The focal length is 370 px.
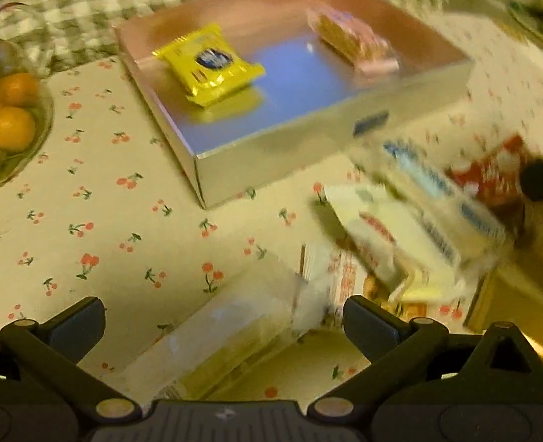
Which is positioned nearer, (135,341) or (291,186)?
(135,341)

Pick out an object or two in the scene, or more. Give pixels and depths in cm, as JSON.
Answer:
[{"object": "silver box", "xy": [292, 144], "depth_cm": 21.5}, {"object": "bench", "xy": [37, 243], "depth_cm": 20.7}, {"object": "pink bar", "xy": [351, 41], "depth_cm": 29.3}, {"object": "yellow packet", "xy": [208, 66], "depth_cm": 26.8}]

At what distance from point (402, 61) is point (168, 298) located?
29.5cm

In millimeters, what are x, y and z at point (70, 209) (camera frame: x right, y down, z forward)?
(-133, -7, 222)

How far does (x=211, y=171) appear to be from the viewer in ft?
0.648

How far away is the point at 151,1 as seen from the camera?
308 millimetres

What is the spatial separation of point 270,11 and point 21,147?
275 mm

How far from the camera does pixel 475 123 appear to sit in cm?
27.8

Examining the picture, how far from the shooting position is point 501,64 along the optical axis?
345mm

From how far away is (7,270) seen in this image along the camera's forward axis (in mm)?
194

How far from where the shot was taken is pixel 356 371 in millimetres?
174

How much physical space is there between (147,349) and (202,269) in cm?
5.4

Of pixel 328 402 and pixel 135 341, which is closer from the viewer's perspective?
pixel 328 402

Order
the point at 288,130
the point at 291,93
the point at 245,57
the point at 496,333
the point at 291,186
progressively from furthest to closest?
the point at 245,57 > the point at 291,93 > the point at 291,186 > the point at 288,130 > the point at 496,333

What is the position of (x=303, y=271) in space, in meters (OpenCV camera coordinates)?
(0.018, 0.027, 0.203)

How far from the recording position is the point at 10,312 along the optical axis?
0.180 meters

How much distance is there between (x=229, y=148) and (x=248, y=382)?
0.119m

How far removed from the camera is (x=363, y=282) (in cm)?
18.9
